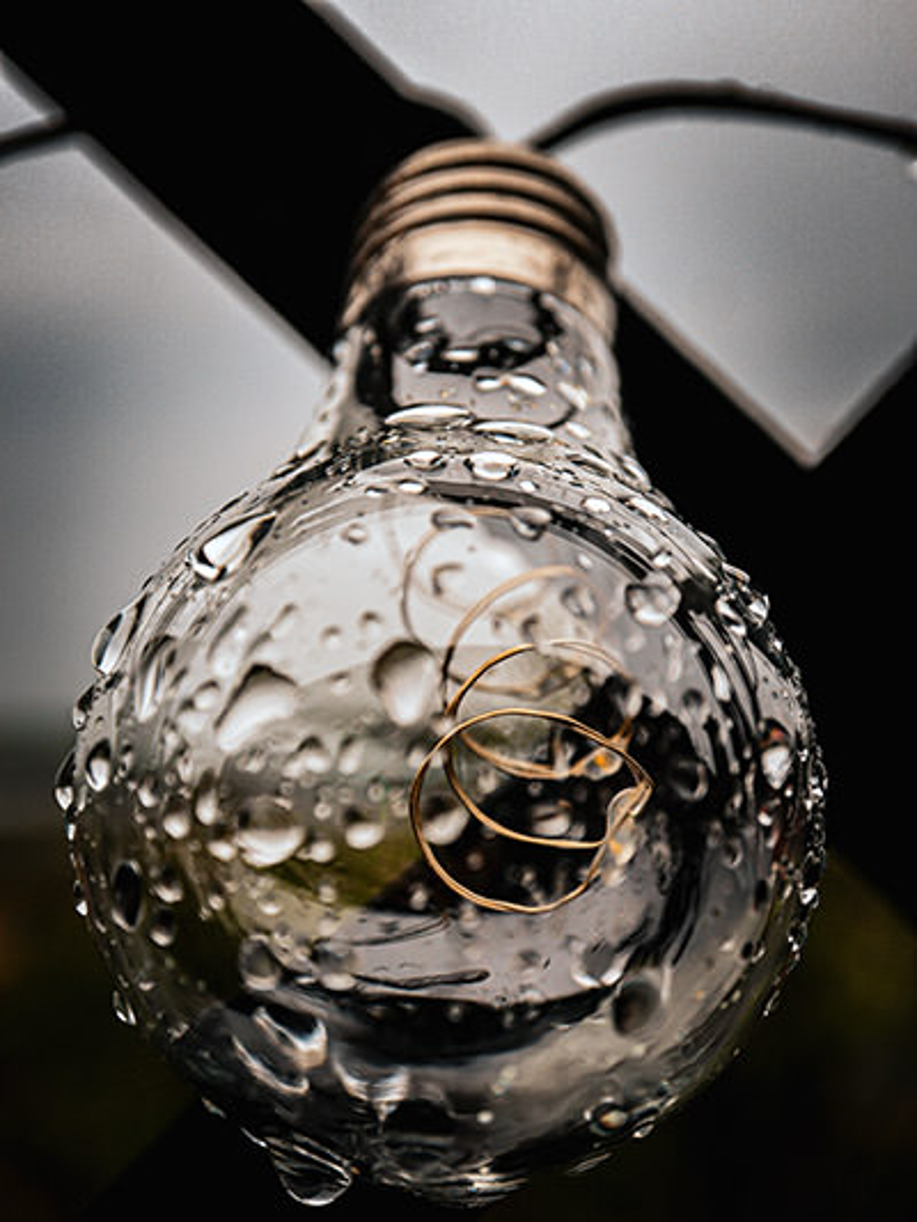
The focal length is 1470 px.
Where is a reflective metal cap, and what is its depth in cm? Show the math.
Location: (484, 225)
Endpoints: (363, 218), (608, 235)
Apparent size = √((608 − 363)² + (235 − 218)²) = 246 px
Actual size ≈ 2.6 cm
Depth = focal length × actual size / apparent size = 1470 × 2.6 / 246 = 15.5 cm
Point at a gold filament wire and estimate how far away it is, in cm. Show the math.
Location: (528, 771)
Endpoints: (418, 769), (638, 812)
Apparent size = √((638 − 418)² + (812 − 769)²) = 224 px
Actual size ≈ 1.8 cm
Depth = focal length × actual size / apparent size = 1470 × 1.8 / 224 = 11.8 cm
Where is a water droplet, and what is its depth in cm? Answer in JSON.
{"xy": [406, 682], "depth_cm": 11.5}
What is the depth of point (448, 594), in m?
0.12
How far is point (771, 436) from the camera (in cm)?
18.7
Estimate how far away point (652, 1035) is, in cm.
11.5
